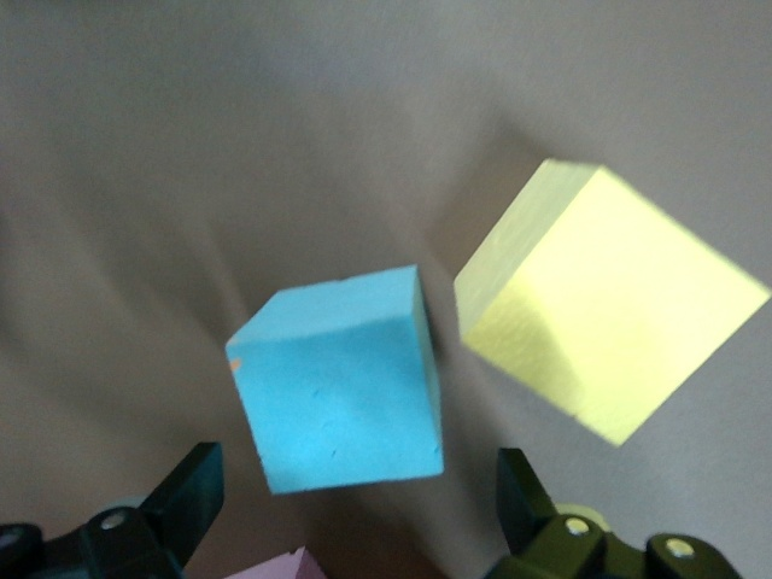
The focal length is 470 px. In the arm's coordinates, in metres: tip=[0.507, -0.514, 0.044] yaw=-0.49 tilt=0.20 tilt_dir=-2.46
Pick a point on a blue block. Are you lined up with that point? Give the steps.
Blue block: pixel (337, 381)
Going straight down, the gripper lands at: (360, 471)
Error right in the picture ≈ -0.005 m
Error up in the picture ≈ 0.038 m
Picture right, in the arm's axes = (cos(yaw), sin(yaw)) = (cos(-0.49), sin(-0.49)) = (0.882, -0.471)
Picture up, in the arm's axes = (-sin(yaw), cos(yaw)) = (0.471, 0.882)
Move = error right · picture right + error up · picture up = -0.005 · (0.882, -0.471) + 0.038 · (0.471, 0.882) = (0.013, 0.036) m
New position = tip + move = (0.507, -0.514) + (0.013, 0.036) = (0.520, -0.478) m
Length of the move = √(0.013² + 0.036²) = 0.038 m
Lined up (within 0.02 m)? 0.038 ≥ 0.02, so no
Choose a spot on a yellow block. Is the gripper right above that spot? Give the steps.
Yellow block: pixel (608, 300)
Going straight down, the gripper lands at: (360, 471)
Error right in the picture ≈ 0.073 m
Error up in the picture ≈ 0.067 m
Picture right, in the arm's axes = (cos(yaw), sin(yaw)) = (cos(-0.49), sin(-0.49)) = (0.882, -0.471)
Picture up, in the arm's axes = (-sin(yaw), cos(yaw)) = (0.471, 0.882)
Move = error right · picture right + error up · picture up = 0.073 · (0.882, -0.471) + 0.067 · (0.471, 0.882) = (0.096, 0.025) m
New position = tip + move = (0.507, -0.514) + (0.096, 0.025) = (0.603, -0.489) m
Length of the move = √(0.096² + 0.025²) = 0.099 m
Lined up (within 0.02 m)? 0.099 ≥ 0.02, so no
